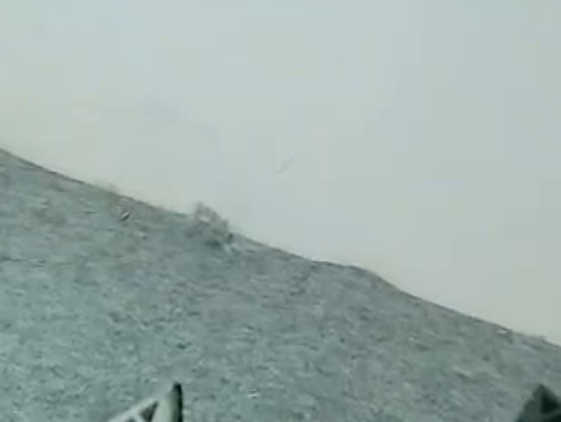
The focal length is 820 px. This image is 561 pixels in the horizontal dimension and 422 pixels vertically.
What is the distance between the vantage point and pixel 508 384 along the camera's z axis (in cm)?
42.2

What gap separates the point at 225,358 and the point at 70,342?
0.240 feet

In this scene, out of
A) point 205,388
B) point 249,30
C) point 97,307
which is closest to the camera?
point 205,388

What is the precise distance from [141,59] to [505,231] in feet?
0.767

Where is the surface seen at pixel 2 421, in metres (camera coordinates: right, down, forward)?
(-0.111, 0.084, 0.323)

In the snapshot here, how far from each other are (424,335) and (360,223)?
7.9 cm

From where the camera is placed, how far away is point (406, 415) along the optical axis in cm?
37.9

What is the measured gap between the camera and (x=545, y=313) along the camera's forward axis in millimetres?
470

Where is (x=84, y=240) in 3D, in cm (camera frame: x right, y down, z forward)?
(-11.1, 1.7, 46.7)

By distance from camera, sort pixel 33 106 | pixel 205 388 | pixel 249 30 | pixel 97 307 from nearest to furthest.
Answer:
pixel 205 388 < pixel 97 307 < pixel 249 30 < pixel 33 106

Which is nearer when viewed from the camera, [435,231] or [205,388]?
[205,388]

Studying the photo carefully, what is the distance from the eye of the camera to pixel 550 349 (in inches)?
18.21

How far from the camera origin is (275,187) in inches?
19.59

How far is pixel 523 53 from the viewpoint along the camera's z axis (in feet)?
1.402

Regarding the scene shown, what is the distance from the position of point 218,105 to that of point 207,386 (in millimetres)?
187

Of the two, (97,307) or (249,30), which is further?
(249,30)

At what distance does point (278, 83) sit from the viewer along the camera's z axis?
1.557ft

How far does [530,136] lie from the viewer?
0.440 m

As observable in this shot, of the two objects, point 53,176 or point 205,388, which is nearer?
point 205,388

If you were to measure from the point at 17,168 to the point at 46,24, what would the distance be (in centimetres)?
9.2

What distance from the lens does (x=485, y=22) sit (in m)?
0.428

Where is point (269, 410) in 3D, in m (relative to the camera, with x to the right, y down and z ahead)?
(-0.005, 0.089, 0.362)

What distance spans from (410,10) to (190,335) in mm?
203
